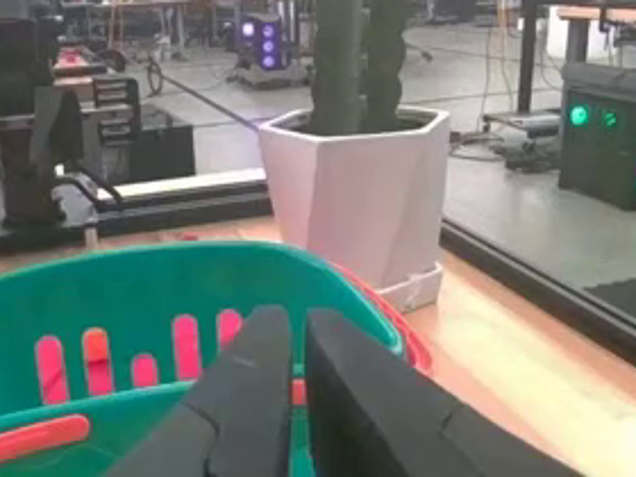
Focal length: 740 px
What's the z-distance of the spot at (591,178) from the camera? 330.0 centimetres
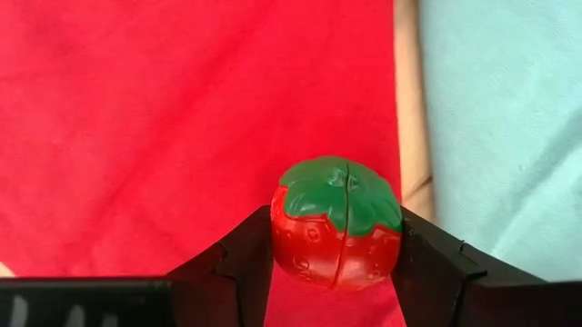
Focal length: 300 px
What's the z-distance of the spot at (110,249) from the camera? 12.4 centimetres
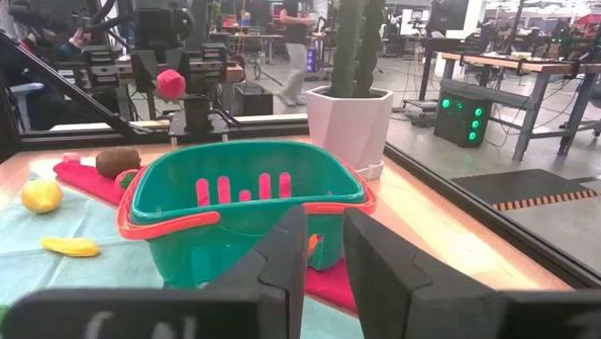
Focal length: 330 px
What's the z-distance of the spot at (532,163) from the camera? 268.7 centimetres
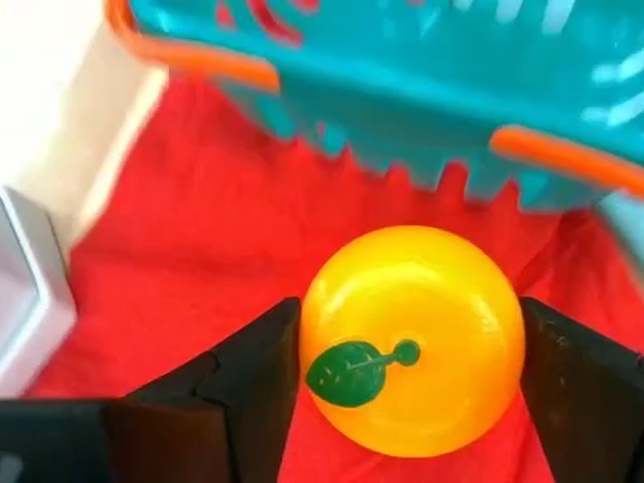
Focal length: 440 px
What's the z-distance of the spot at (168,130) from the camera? 24.8 centimetres
